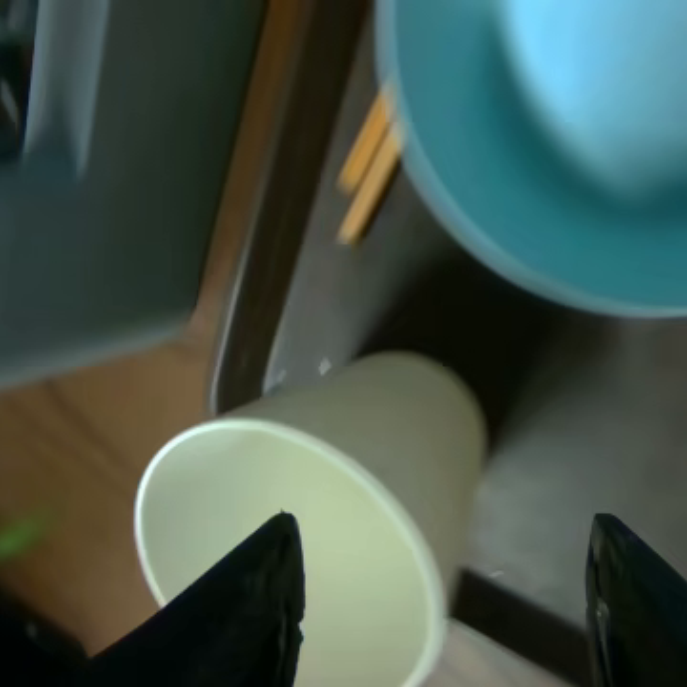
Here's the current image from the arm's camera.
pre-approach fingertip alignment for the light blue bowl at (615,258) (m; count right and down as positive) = [+0.044, -0.026]
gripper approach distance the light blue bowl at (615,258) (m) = 0.078
